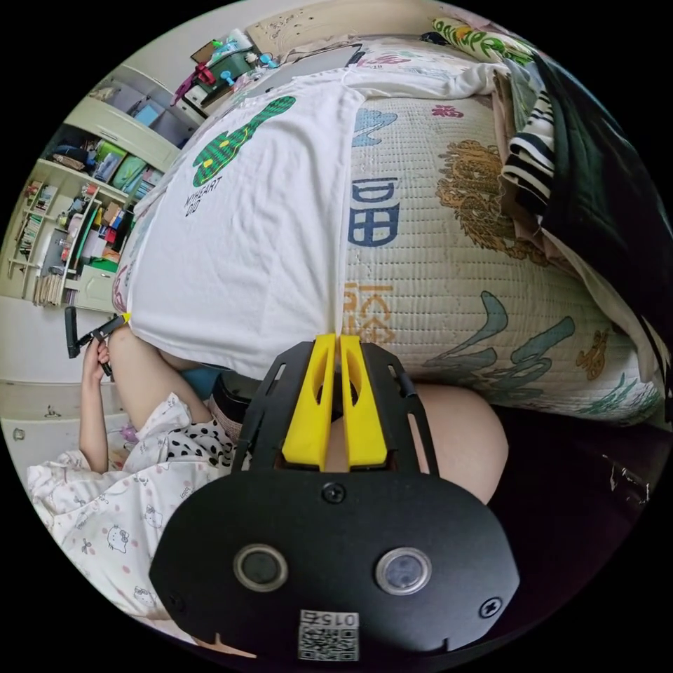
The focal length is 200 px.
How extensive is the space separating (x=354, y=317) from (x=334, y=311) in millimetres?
21

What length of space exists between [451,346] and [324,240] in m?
0.17

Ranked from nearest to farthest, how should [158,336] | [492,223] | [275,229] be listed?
[492,223] < [275,229] < [158,336]

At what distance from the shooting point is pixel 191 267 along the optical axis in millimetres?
280

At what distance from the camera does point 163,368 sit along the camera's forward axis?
472 mm

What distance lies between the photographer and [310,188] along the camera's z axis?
0.21 m

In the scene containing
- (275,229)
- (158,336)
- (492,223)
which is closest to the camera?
(492,223)

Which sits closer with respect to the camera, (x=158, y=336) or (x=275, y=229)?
(x=275, y=229)

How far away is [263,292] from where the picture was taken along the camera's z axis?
0.727 feet

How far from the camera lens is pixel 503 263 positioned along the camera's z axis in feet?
0.46

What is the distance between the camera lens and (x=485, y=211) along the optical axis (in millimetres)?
145

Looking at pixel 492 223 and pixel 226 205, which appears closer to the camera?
pixel 492 223

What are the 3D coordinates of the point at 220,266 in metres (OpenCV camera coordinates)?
(-0.165, -0.111, 0.252)

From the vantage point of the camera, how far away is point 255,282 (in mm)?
226

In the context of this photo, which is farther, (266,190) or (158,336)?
(158,336)

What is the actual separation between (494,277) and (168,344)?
50.0 cm

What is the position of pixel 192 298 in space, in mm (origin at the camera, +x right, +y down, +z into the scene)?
(-228, -71, 269)

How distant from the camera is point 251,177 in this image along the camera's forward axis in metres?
0.25

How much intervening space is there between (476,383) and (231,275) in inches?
13.61

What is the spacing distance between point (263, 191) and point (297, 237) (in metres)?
0.12

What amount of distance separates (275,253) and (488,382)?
11.76 inches

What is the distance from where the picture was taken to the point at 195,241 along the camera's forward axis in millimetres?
287

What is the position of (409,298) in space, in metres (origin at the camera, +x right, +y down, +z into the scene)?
(0.074, -0.042, 0.179)
